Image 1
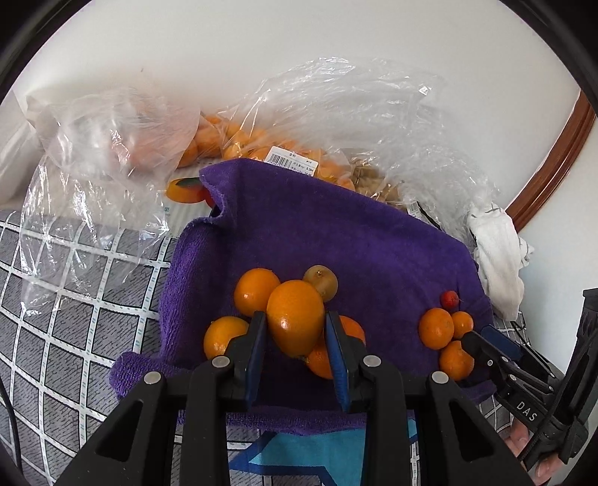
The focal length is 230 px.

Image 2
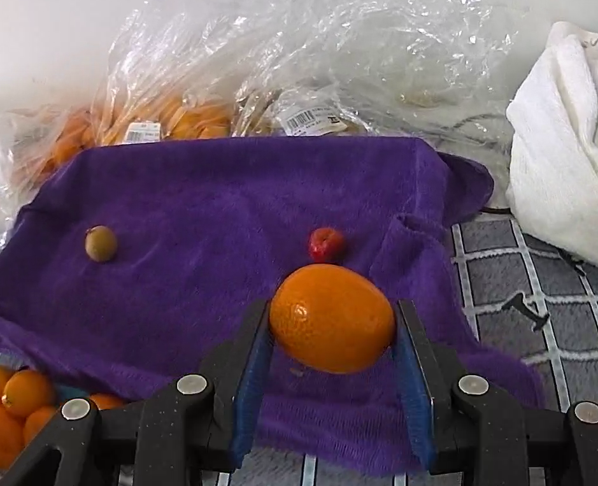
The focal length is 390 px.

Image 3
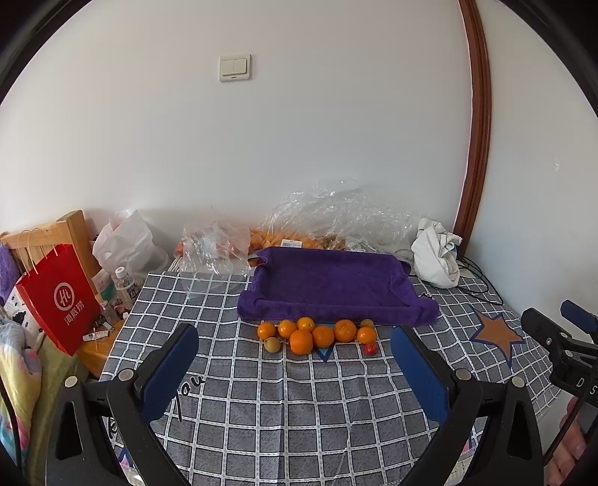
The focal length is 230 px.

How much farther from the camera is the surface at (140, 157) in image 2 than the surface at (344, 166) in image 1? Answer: 0.068 m.
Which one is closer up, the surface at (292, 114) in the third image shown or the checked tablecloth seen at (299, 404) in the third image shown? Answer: The checked tablecloth seen at (299, 404) in the third image shown.
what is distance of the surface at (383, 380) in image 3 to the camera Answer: 0.309 m.
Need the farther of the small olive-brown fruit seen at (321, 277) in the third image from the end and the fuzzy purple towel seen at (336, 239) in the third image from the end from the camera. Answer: The fuzzy purple towel.
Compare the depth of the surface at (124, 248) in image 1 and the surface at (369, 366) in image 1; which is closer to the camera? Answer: The surface at (369, 366) in image 1.
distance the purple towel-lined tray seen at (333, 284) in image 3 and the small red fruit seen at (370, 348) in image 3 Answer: 0.188 m.
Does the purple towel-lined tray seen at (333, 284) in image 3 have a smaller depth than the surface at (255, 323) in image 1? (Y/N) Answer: N.
